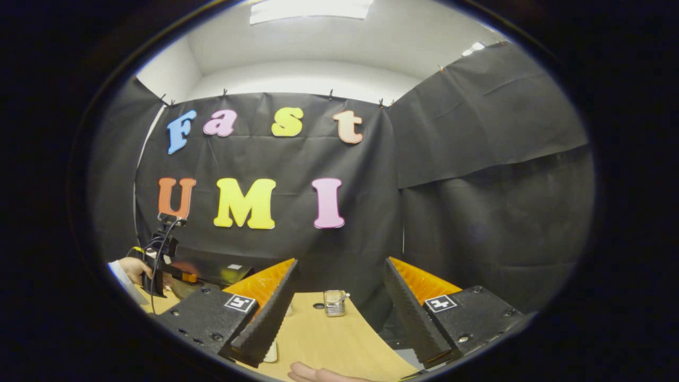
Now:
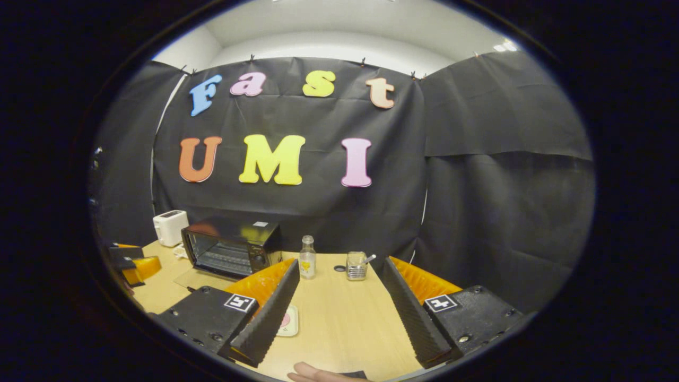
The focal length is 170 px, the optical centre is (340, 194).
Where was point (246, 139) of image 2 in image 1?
[219, 182]
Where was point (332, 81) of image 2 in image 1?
[300, 119]
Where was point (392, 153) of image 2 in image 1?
[363, 189]
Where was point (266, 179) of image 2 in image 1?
[240, 224]
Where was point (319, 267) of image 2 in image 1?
[298, 305]
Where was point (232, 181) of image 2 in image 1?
[207, 225]
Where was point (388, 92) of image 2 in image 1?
[356, 125]
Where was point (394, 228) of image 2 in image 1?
[374, 264]
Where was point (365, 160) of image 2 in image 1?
[336, 200]
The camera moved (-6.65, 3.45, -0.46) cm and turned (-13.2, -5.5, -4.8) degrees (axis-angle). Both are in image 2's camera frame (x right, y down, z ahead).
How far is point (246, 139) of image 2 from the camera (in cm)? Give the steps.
In image 1: (219, 182)
Lens distortion: too large to triangulate
Depth: about 81.1 cm
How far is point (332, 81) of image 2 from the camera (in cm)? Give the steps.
In image 1: (300, 119)
Lens distortion: too large to triangulate
Depth: about 85.9 cm
